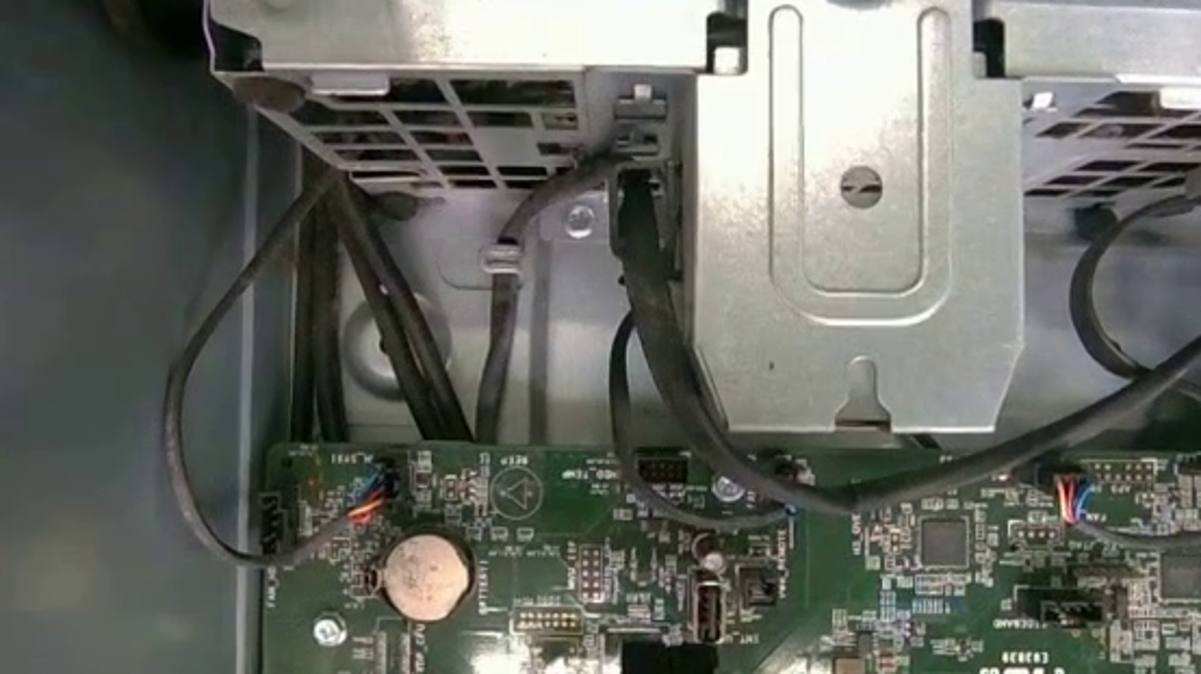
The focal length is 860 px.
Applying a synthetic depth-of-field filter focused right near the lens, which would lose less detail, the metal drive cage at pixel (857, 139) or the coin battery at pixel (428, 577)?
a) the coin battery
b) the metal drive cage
b
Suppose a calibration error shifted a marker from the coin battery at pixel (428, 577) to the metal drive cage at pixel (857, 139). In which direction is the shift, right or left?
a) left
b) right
b
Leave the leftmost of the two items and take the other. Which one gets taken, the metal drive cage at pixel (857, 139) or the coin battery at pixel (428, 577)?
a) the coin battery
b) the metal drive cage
b
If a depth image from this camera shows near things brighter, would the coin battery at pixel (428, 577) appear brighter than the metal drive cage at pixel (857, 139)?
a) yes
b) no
b
